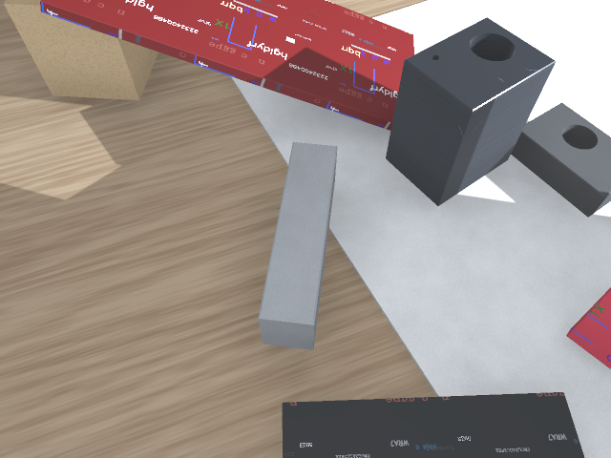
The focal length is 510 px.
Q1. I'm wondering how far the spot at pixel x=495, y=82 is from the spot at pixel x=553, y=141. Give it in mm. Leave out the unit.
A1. 78

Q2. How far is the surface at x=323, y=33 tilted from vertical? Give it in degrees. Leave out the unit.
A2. 70

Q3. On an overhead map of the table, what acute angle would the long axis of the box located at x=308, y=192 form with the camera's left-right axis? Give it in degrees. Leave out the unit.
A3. 83

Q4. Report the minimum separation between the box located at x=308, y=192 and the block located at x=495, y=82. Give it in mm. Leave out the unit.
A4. 37

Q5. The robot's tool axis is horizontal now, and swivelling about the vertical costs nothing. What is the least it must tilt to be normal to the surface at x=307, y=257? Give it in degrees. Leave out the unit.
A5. 90

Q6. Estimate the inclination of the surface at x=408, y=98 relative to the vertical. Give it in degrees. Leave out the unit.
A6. 0

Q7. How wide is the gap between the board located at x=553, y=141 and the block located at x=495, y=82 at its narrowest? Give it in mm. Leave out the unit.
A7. 5

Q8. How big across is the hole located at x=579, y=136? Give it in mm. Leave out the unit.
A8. 20

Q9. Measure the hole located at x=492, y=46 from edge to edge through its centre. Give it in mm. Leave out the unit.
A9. 23

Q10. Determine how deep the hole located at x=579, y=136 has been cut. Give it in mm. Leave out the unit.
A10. 14

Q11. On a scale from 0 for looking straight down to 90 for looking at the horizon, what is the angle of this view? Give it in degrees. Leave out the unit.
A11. 34

